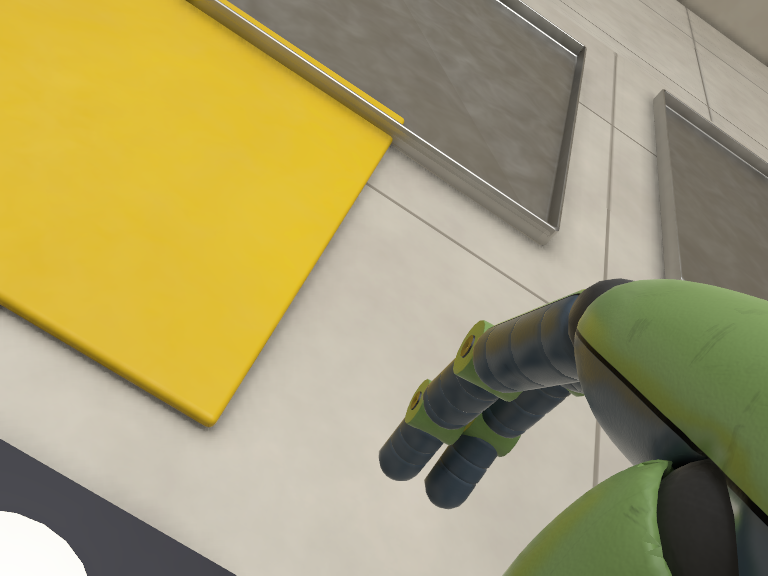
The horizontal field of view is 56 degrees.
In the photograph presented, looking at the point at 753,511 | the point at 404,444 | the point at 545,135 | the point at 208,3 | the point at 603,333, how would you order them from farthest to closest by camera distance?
the point at 545,135
the point at 208,3
the point at 404,444
the point at 603,333
the point at 753,511

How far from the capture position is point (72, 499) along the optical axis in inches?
14.12

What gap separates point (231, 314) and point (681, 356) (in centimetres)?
47.2

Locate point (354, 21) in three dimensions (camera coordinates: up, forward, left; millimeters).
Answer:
(368, 997, 41)

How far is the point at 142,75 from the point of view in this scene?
2.211 feet

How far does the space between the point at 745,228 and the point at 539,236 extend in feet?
1.944

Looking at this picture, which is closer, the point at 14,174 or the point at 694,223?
the point at 14,174

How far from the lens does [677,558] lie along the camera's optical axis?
0.073 m

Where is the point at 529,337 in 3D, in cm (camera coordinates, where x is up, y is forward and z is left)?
(-1.0, 14.7, -3.0)

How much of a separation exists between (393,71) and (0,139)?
544mm

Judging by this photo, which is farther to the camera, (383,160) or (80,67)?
(383,160)

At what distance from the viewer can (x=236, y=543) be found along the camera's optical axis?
0.439 metres

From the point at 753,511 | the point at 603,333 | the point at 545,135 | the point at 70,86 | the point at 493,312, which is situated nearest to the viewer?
the point at 753,511

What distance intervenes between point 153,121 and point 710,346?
621mm

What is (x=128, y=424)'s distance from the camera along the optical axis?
45.4 cm

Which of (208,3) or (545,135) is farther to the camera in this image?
(545,135)

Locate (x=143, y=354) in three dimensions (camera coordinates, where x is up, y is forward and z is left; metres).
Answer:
(-0.044, 0.477, 0.159)

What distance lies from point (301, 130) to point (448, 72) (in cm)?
37.9

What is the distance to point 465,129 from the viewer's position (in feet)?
3.123

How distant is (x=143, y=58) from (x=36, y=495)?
472 millimetres

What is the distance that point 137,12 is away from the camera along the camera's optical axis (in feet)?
2.423

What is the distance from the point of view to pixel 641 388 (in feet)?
0.306

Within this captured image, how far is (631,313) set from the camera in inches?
4.18
